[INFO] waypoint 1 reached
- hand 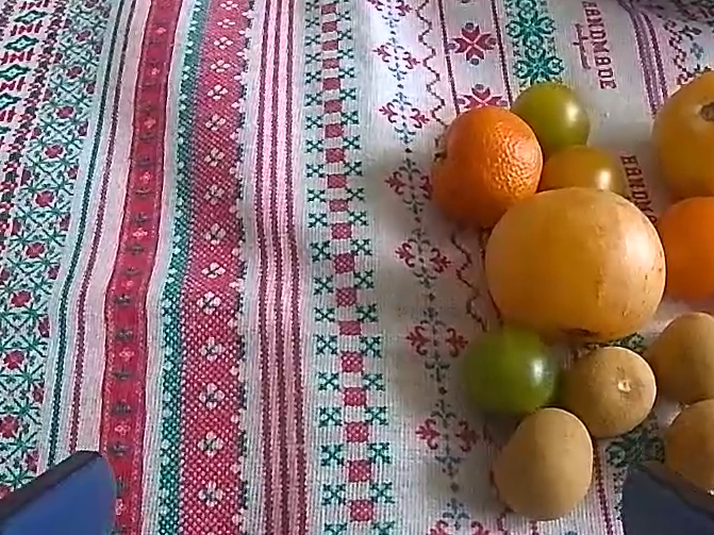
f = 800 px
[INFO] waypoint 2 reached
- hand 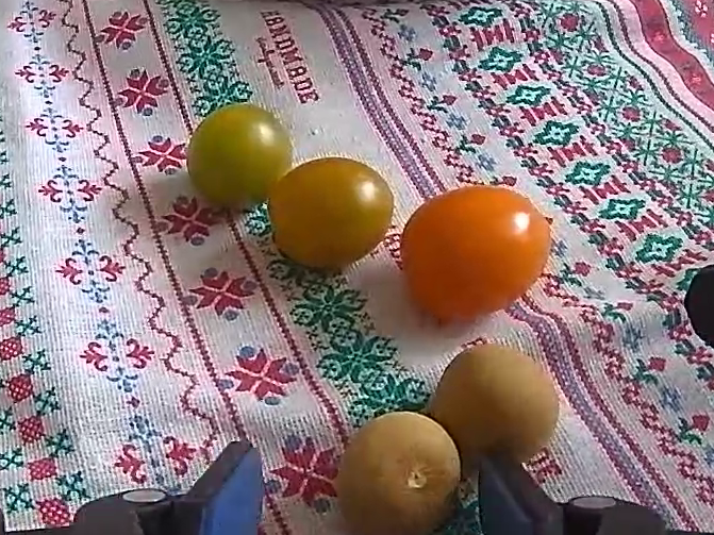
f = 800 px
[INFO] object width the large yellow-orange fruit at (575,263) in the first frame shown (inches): 2
